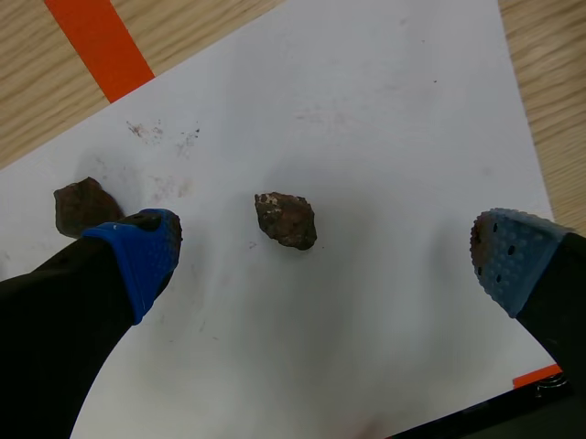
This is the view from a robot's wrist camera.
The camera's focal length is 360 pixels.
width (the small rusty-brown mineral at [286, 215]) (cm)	2.0
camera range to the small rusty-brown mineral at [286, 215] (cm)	13.1
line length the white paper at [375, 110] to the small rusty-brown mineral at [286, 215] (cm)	5.3
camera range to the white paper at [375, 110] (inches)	5.3
